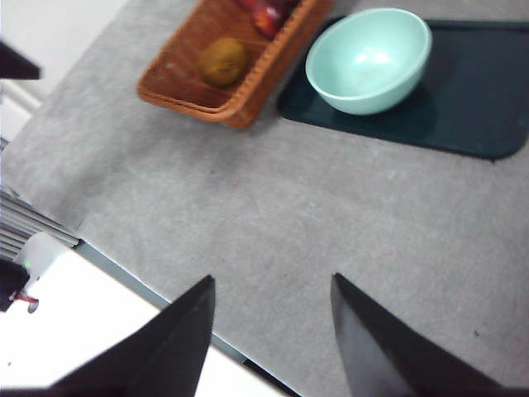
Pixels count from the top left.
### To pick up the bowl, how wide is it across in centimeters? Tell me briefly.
About 11.9 cm, judging by the image.

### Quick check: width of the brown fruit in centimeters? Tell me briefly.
About 6.9 cm across.

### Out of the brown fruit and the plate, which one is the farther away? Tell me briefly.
I'd go with the brown fruit.

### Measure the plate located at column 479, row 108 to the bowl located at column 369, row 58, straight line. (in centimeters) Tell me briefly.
Close to 13.3 cm.

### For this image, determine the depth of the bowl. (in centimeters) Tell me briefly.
Looks like 42.5 cm.

